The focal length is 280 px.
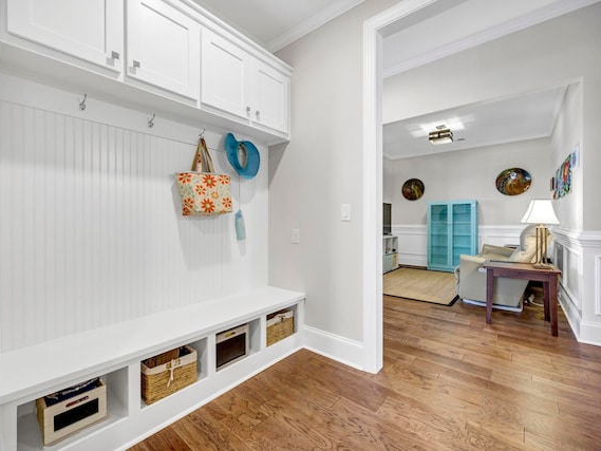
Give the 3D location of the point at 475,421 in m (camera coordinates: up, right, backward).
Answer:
(-1.04, 0.93, -1.47)

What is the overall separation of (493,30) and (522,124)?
307 cm

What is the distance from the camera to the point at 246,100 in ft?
6.76

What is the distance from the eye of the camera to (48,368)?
123cm

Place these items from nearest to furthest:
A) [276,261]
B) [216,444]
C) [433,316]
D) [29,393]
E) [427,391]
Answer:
[29,393] < [216,444] < [427,391] < [276,261] < [433,316]

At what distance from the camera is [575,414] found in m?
1.51

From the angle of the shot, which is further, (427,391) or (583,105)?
(583,105)

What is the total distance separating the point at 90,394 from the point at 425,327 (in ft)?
8.73

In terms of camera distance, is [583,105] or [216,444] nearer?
[216,444]

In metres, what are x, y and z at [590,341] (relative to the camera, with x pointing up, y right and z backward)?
(-1.01, 2.51, -2.37)

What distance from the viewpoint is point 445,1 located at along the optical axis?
166 cm

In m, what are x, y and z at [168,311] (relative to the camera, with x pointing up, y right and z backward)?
(-0.58, -0.90, -1.94)

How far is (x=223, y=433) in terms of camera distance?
144 centimetres

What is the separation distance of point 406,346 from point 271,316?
1.17 metres

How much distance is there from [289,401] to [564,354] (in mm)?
2233

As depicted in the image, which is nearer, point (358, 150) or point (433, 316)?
point (358, 150)

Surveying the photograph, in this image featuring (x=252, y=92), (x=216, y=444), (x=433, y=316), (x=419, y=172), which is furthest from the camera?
(x=419, y=172)

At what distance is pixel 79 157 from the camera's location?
159 cm

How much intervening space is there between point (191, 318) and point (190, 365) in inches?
11.4

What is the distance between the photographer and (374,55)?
193cm

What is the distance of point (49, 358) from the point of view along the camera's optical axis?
1310 millimetres

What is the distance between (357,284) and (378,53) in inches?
64.9

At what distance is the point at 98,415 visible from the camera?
4.39 feet
